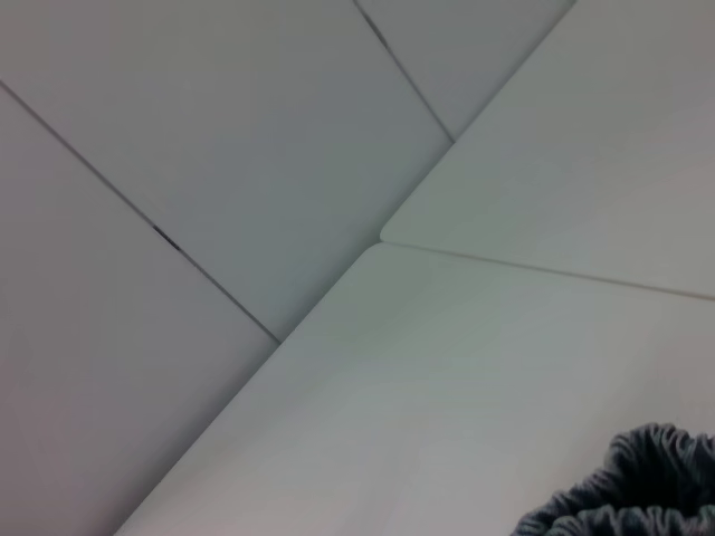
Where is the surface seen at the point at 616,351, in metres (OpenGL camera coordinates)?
(0.198, -0.064, -0.534)

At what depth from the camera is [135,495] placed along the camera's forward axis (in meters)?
0.837

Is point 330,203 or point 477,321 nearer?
point 477,321

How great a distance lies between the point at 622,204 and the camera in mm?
655

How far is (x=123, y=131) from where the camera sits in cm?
75.2

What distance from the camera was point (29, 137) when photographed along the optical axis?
70.8cm

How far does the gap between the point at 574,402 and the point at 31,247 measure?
0.570 metres

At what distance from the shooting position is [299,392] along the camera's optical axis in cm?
77.7

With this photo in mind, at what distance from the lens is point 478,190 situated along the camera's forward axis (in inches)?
33.31

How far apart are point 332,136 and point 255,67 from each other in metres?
0.132

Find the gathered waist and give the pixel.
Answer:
(627,491)

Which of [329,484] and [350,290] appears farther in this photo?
[350,290]

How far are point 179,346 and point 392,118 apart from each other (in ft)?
1.349

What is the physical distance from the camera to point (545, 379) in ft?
1.832

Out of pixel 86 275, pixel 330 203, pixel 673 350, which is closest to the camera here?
pixel 673 350

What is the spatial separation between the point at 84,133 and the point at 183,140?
106 mm

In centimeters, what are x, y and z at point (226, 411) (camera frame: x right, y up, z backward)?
(-17.3, -17.8, -85.2)

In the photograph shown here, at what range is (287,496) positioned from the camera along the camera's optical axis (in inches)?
25.96
